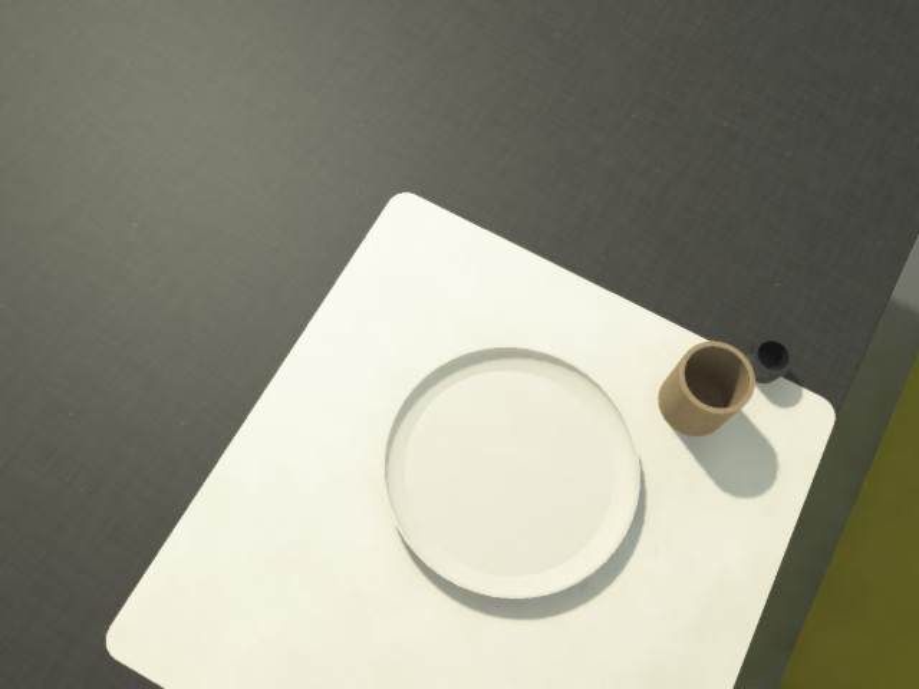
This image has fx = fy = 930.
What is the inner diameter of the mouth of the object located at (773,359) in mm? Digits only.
27
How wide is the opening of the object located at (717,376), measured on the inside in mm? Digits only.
53
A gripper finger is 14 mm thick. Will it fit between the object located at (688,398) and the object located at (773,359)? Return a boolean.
True
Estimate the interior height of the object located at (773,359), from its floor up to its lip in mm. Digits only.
21
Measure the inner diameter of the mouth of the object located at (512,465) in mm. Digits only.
205
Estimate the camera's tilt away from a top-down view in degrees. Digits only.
22
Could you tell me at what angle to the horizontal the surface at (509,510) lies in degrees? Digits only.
0
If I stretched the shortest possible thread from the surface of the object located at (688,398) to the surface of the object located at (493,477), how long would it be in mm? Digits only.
36
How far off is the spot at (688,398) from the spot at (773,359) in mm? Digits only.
128
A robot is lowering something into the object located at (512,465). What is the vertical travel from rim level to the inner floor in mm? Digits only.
13
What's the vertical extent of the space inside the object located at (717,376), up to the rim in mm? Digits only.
63
